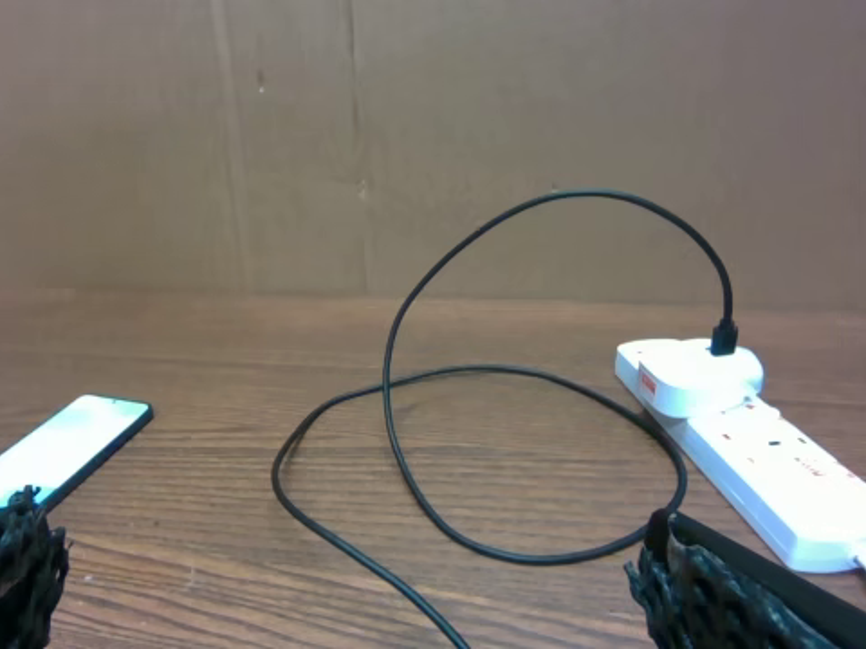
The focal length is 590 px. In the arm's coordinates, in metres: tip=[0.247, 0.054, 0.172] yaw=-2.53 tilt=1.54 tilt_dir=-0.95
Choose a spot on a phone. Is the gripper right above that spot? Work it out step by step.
Phone: pixel (31, 473)
Going straight down, the gripper lands: below the picture
Error right in the picture ≈ -0.241 m
Error up in the picture ≈ 0.241 m
Picture right, in the arm's axes = (cos(yaw), sin(yaw)) = (cos(-2.53), sin(-2.53)) = (-0.819, -0.574)
Picture up, in the arm's axes = (-sin(yaw), cos(yaw)) = (0.574, -0.819)
Move = error right * picture right + error up * picture up = -0.241 * (-0.819, -0.574) + 0.241 * (0.574, -0.819) = (0.336, -0.059) m
New position = tip + move = (0.247, 0.054) + (0.336, -0.059) = (0.583, -0.005) m
Distance to move = sqrt(0.336^2 + (-0.059)^2) = 0.341 m
Lined up (within 0.02 m)? 0.341 >= 0.02, so no
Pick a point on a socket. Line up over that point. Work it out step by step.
Socket: pixel (755, 449)
Going straight down, the gripper lands: below the picture
Error right in the picture ≈ 0.217 m
Error up in the picture ≈ 0.203 m
Picture right, in the arm's axes = (cos(yaw), sin(yaw)) = (cos(-2.53), sin(-2.53)) = (-0.819, -0.574)
Picture up, in the arm's axes = (-sin(yaw), cos(yaw)) = (0.574, -0.819)
Move = error right * picture right + error up * picture up = 0.217 * (-0.819, -0.574) + 0.203 * (0.574, -0.819) = (-0.061, -0.291) m
New position = tip + move = (0.247, 0.054) + (-0.061, -0.291) = (0.186, -0.237) m
Distance to move = sqrt((-0.061)^2 + (-0.291)^2) = 0.297 m
Lined up already (within 0.02 m)? 0.297 >= 0.02, so no
